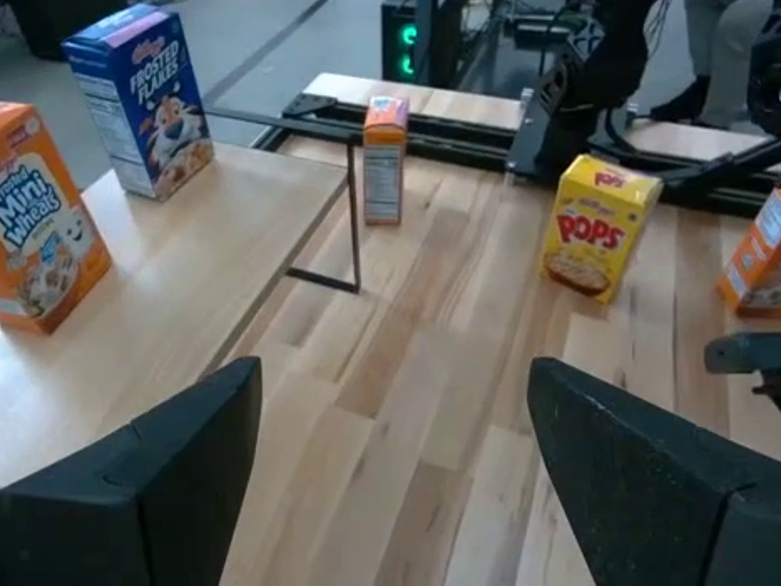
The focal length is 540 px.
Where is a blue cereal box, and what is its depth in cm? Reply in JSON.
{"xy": [127, 56], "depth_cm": 35.6}
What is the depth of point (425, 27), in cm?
165.9
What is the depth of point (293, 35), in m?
3.135
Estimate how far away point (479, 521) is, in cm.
39.0
